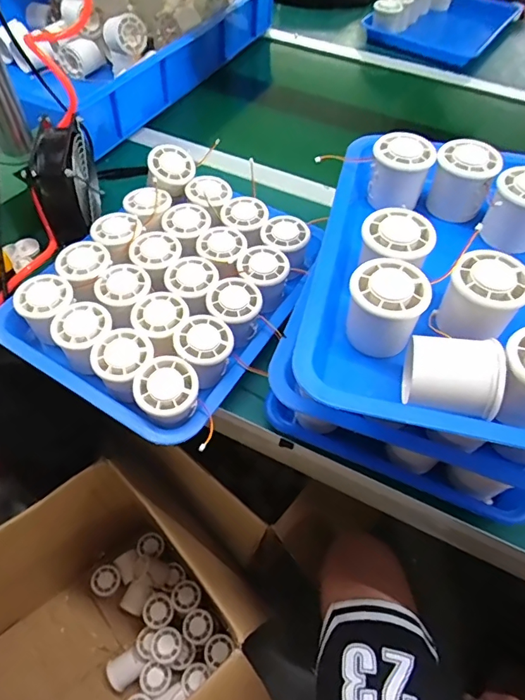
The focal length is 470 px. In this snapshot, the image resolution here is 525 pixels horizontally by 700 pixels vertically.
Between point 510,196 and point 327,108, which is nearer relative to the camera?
point 510,196

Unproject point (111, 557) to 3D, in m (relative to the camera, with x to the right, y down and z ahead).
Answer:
(-0.320, 0.440, 1.000)

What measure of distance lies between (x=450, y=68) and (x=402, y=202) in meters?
0.705

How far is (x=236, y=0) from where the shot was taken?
859 millimetres

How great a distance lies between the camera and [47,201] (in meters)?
0.527

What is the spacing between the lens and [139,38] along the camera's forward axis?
0.767 m

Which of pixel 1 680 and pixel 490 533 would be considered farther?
pixel 1 680

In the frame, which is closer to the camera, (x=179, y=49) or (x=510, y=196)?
(x=510, y=196)

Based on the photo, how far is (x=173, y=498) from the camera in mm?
834

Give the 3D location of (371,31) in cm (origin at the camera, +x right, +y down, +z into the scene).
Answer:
(22.0, -64.3, 95.1)

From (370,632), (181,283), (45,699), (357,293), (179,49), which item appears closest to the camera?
(357,293)

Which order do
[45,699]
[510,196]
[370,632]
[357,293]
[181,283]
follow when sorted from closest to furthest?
1. [357,293]
2. [510,196]
3. [181,283]
4. [370,632]
5. [45,699]

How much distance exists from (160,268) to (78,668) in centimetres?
86.6

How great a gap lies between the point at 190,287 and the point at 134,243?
90 millimetres

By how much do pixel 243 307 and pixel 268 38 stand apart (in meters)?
0.783

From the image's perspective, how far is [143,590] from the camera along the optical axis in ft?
3.121

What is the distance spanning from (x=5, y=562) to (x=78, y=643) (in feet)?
0.728

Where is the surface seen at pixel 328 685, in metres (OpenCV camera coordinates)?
(0.074, 0.375, 0.526)

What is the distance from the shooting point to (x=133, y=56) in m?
0.776

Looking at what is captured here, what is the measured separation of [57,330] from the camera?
0.457 meters

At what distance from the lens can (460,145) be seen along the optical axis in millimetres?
438

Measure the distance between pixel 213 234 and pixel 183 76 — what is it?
0.409 m

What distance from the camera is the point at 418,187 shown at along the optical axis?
0.442 meters
